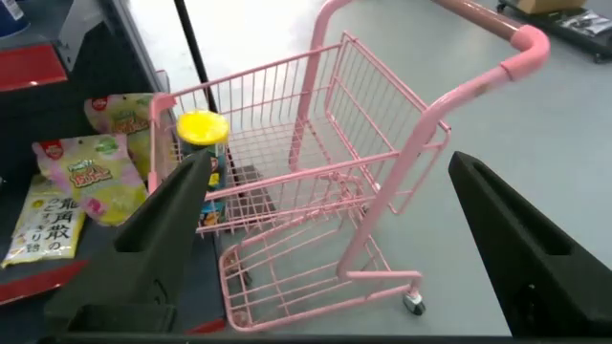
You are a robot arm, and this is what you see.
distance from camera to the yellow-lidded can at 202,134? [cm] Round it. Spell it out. Forty-one centimetres
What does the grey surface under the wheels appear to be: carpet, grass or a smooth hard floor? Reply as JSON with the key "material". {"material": "smooth hard floor"}
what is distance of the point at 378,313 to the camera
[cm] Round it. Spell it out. One hundred thirteen centimetres
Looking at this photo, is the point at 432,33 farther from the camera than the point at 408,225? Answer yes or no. Yes
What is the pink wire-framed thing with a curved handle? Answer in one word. Cart
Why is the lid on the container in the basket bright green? It's yellow, not green.
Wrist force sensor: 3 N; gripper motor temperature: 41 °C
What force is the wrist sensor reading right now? The wrist force sensor is reading 3 N.
